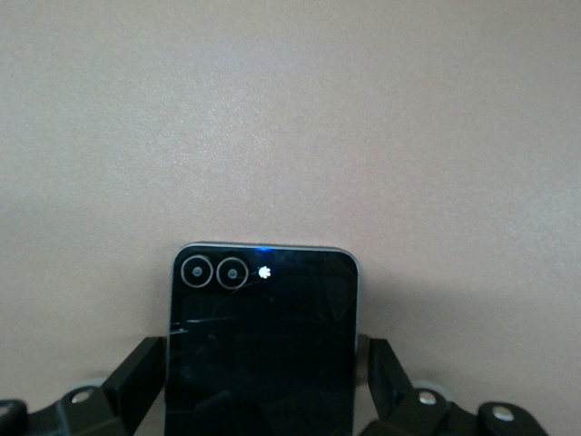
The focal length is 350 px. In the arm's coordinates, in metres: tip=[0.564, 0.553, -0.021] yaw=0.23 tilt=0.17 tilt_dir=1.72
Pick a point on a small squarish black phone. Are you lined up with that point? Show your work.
Small squarish black phone: at (262, 308)
Going straight down, the gripper lands at: (269, 347)
Error right in the picture ≈ -0.001 m
Error up in the picture ≈ 0.023 m
Picture right, in the arm's axes = (cos(yaw), sin(yaw)) = (cos(0.23), sin(0.23)) = (0.974, 0.228)
Picture up, in the arm's axes = (-sin(yaw), cos(yaw)) = (-0.228, 0.974)
Move = error right × picture right + error up × picture up = -0.001 × (0.974, 0.228) + 0.023 × (-0.228, 0.974) = (-0.006, 0.022) m
New position = tip + move = (0.564, 0.553) + (-0.006, 0.022) = (0.558, 0.575) m
Distance to move = √((-0.006)² + 0.022²) = 0.023 m
Lined up (within 0.02 m)? 0.023 ≥ 0.02, so no
